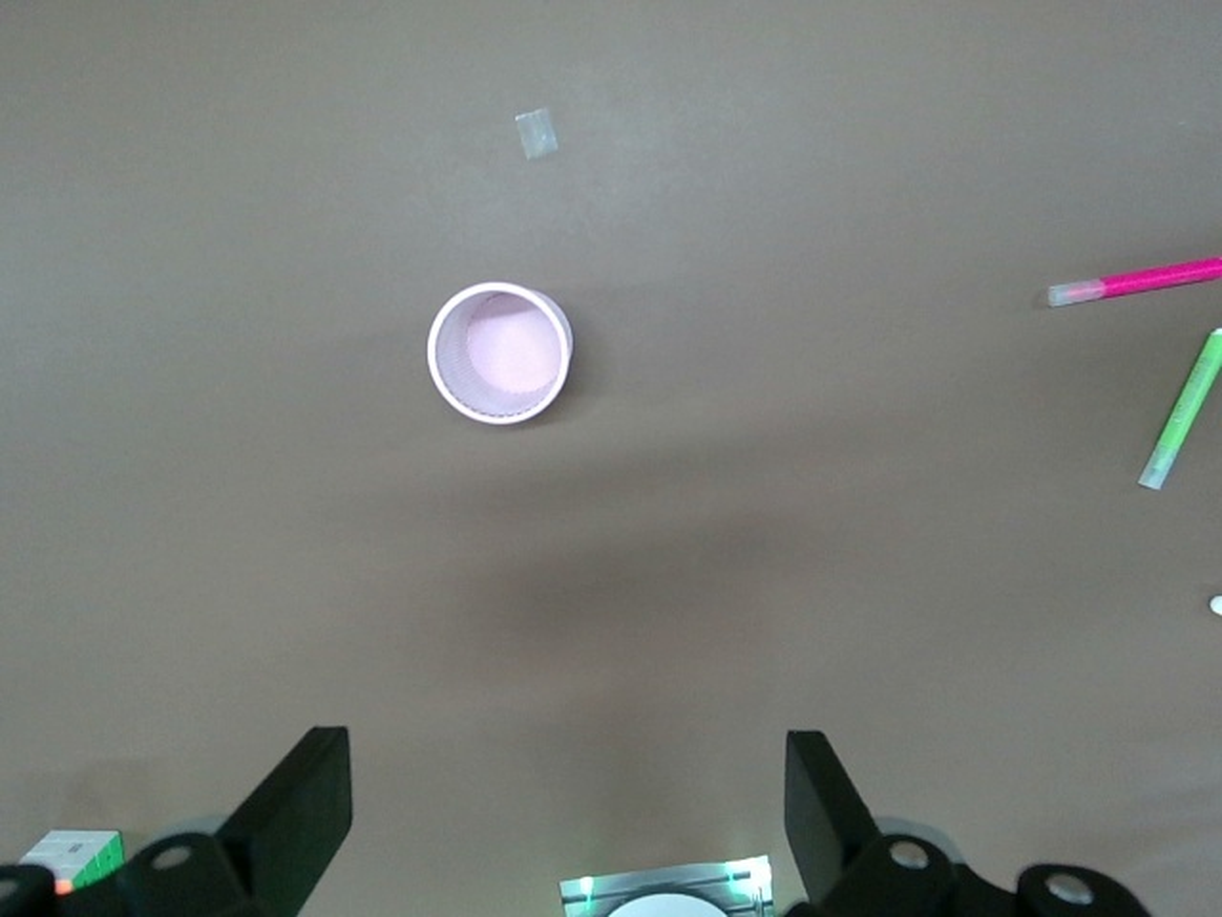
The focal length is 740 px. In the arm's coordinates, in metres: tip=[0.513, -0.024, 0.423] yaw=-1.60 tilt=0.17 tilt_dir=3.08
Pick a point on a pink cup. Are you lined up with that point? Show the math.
Pink cup: at (501, 352)
Spot straight below the gripper: (605, 405)
Gap right in the image ~ -0.079 m
Gap up in the image ~ 0.043 m
Image right, in the arm's axes = (cos(yaw), sin(yaw)) = (cos(-1.60), sin(-1.60)) = (-0.029, -1.000)
Image up, in the arm's axes = (-sin(yaw), cos(yaw)) = (1.000, -0.029)
Move = gap right * image right + gap up * image up = -0.079 * (-0.029, -1.000) + 0.043 * (1.000, -0.029) = (0.045, 0.078) m
Target = tip + move = (0.513, -0.024) + (0.045, 0.078) = (0.558, 0.054) m
Length of the move = sqrt(0.045**2 + 0.078**2) = 0.090 m
Lined up (within 0.02 m)? 0.090 >= 0.02, so no
